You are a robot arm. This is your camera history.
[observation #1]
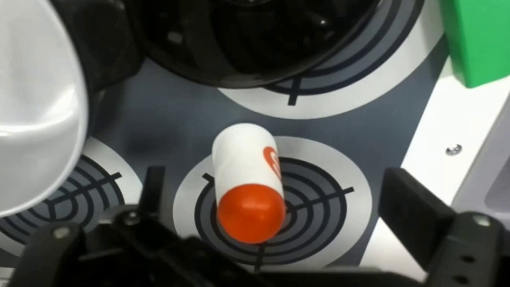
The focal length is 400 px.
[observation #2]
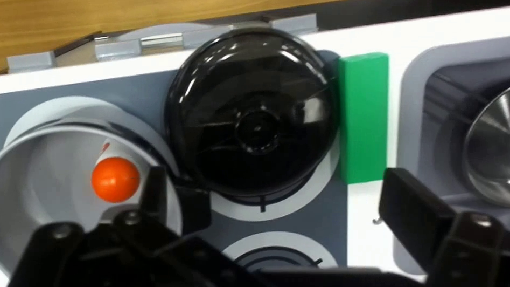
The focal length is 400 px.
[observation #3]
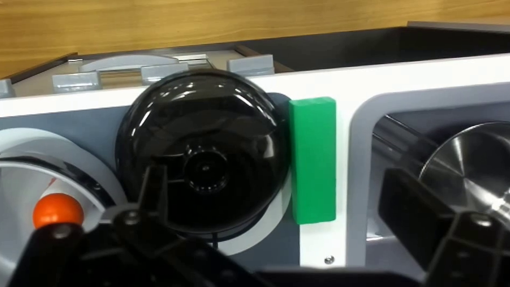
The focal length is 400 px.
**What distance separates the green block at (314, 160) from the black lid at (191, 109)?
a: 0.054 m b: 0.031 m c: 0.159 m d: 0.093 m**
d

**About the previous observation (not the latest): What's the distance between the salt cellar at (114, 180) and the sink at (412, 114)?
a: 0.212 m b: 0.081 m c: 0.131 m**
a

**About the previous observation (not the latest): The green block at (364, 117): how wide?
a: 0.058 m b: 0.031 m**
b

